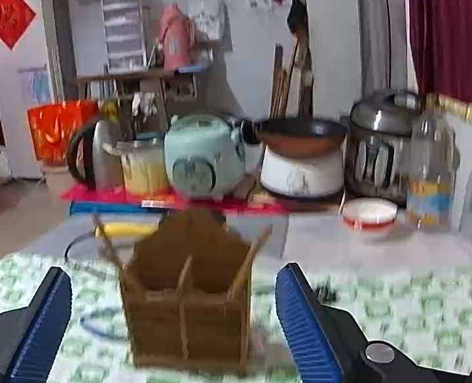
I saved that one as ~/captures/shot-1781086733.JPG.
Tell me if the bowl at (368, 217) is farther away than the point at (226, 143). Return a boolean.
False
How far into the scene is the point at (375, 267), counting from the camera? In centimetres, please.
70.8 centimeters.
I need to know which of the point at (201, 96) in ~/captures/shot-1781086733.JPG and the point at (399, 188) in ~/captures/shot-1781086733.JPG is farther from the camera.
The point at (201, 96) in ~/captures/shot-1781086733.JPG.
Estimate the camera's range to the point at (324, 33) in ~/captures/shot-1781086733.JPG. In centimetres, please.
221.0 centimeters.
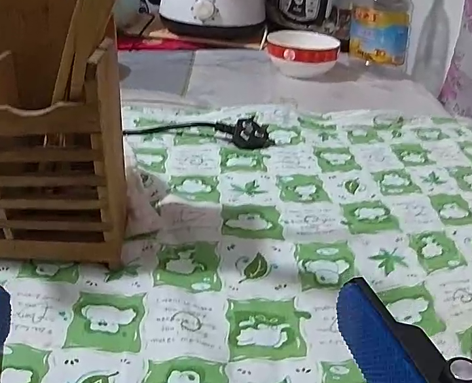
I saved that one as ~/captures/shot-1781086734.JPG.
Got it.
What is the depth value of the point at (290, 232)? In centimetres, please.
29.1 centimeters.
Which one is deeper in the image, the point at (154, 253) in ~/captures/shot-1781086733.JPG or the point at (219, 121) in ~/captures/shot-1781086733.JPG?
The point at (219, 121) in ~/captures/shot-1781086733.JPG.
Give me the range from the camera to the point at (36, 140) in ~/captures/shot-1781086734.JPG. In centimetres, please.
20.2 centimeters.
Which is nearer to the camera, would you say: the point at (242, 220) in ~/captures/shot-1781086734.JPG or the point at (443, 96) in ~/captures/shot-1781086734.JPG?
The point at (242, 220) in ~/captures/shot-1781086734.JPG.
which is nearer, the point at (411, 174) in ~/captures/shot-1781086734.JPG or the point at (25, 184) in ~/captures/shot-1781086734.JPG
The point at (25, 184) in ~/captures/shot-1781086734.JPG.
